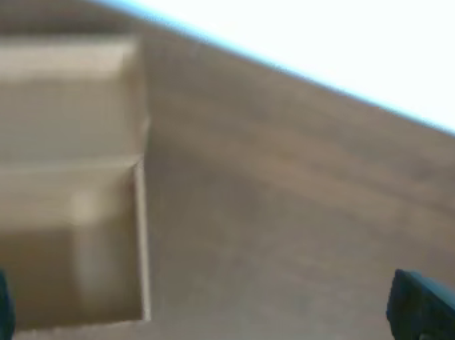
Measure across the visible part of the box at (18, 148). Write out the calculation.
Physical size: about 29.3 cm
Edge pixels: (18, 38), (20, 329)
Size in pixels = sqrt((20 - 18)^2 + (329 - 38)^2) = 291 px
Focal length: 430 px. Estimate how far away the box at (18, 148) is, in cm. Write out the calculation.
Distance = focal length * physical size / size in pixels = 430 * 29.3 / 291 = 43.3 cm
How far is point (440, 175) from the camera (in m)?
0.518
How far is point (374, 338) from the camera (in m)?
0.448
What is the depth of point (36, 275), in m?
0.435
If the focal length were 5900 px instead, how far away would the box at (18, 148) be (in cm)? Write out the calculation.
Distance = focal length * physical size / size in pixels = 5900 * 29.3 / 291 = 594.1 cm
